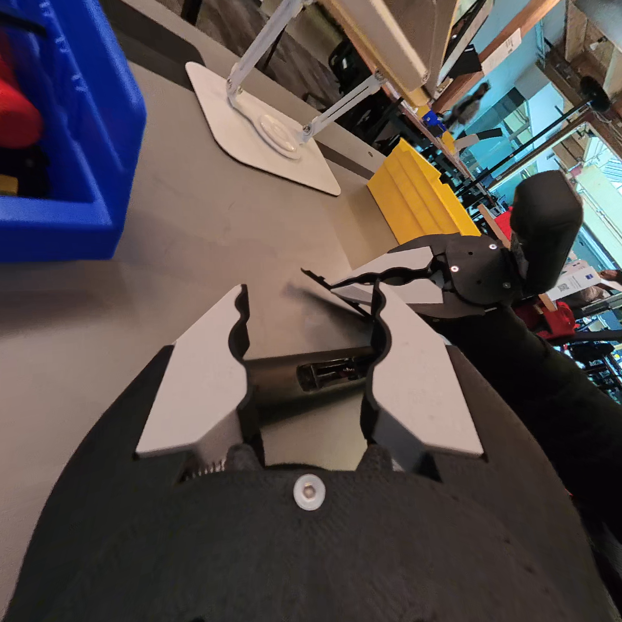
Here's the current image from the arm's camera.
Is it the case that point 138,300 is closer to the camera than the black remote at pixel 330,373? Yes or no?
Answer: Yes
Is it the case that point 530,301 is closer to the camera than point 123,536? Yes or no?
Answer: No
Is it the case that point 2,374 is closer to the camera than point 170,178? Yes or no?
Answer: Yes
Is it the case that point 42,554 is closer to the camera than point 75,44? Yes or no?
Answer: Yes
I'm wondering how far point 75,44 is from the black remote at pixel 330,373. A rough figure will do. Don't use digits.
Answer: Twenty-three centimetres
